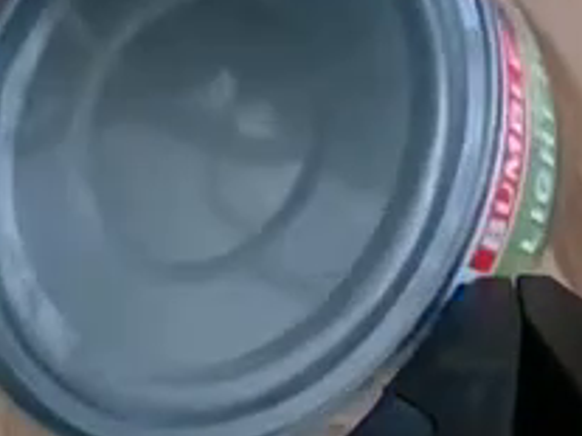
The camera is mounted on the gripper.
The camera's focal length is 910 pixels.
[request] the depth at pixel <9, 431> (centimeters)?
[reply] 16.9 centimeters or so.
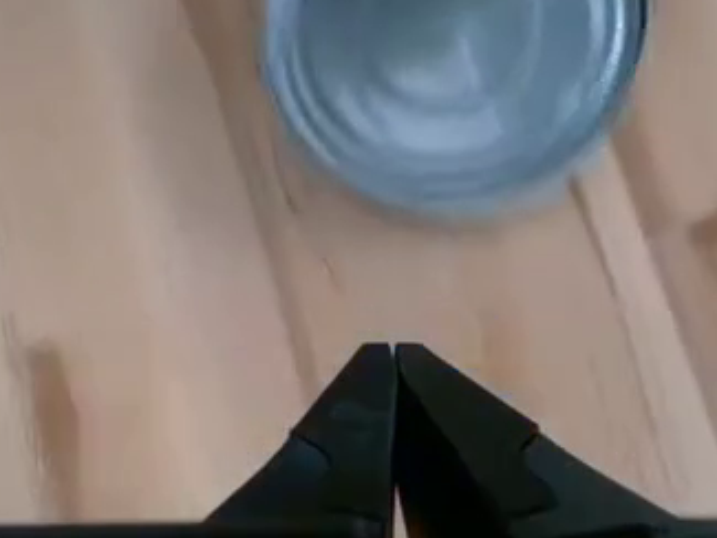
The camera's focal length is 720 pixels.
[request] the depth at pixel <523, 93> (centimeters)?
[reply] 18.2 centimeters or so.
